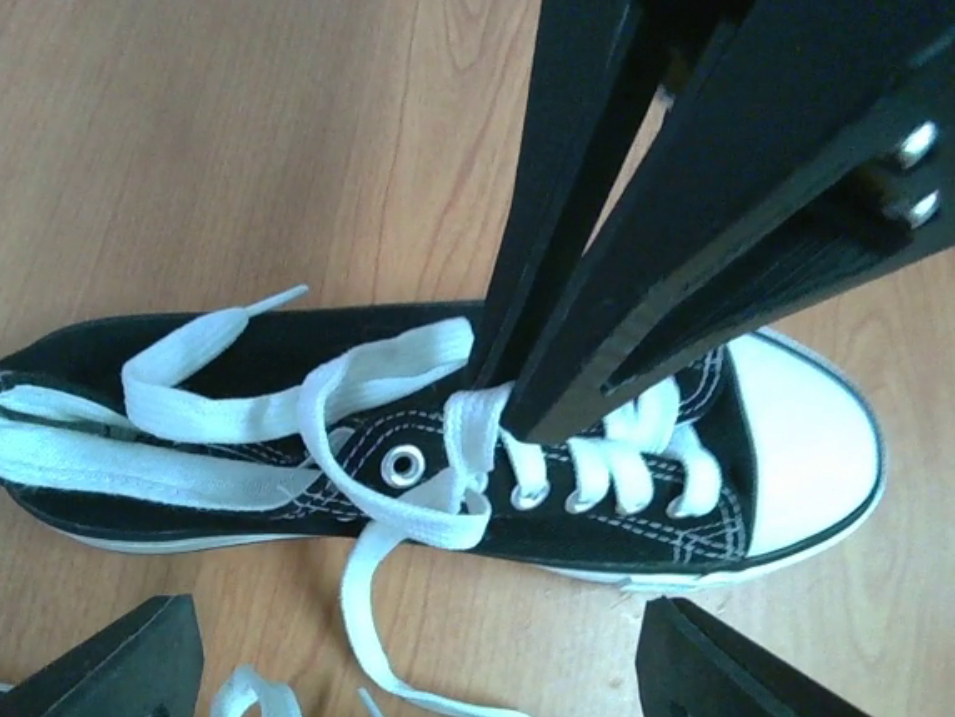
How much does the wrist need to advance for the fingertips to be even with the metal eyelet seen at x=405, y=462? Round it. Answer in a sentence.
The remaining forward travel before the fingers are even with the metal eyelet seen at x=405, y=462 is 5cm.
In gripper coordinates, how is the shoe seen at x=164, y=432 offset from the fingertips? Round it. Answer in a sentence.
Measured from the fingertips in the gripper frame, the shoe seen at x=164, y=432 lies 5cm left, 1cm up and 5cm forward.
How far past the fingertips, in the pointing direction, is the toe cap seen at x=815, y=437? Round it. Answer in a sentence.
The approach depth from the fingertips to the toe cap seen at x=815, y=437 is about 9cm.
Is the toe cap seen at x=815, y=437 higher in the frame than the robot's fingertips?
Yes.
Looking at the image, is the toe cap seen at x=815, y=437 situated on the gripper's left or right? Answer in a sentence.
The lateral correction needed for the toe cap seen at x=815, y=437 is to the right.
